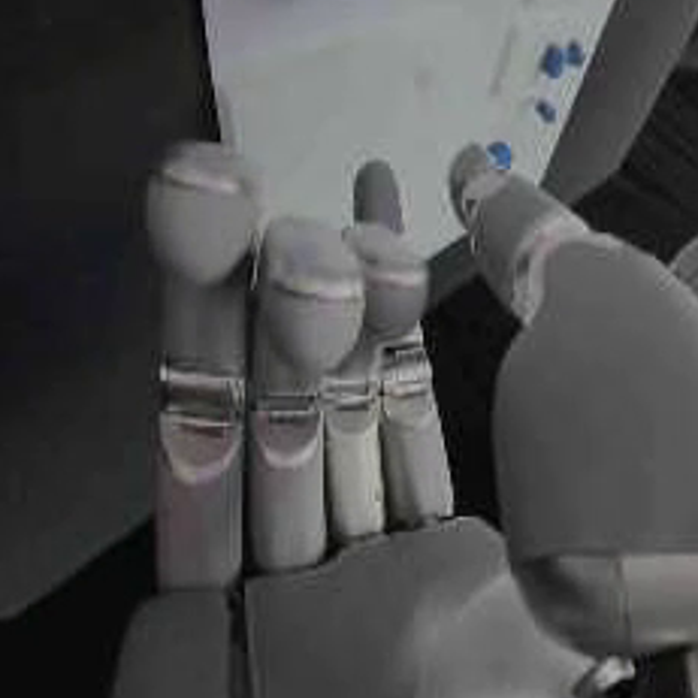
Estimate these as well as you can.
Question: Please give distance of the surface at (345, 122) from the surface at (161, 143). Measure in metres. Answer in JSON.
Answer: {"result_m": 0.106}

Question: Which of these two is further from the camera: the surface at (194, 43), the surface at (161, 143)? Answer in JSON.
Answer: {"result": "surface at (161, 143)"}

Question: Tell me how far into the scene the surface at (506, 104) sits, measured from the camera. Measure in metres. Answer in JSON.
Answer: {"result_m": 0.300}

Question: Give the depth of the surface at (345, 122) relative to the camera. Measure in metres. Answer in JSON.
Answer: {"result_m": 0.227}

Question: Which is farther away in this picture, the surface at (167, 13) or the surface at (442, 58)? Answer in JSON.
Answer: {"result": "surface at (442, 58)"}

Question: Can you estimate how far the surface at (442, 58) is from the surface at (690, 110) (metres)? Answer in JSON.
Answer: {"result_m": 2.410}

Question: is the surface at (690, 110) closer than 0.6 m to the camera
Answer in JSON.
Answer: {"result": false}

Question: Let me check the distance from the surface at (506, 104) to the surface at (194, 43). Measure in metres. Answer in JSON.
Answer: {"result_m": 0.259}

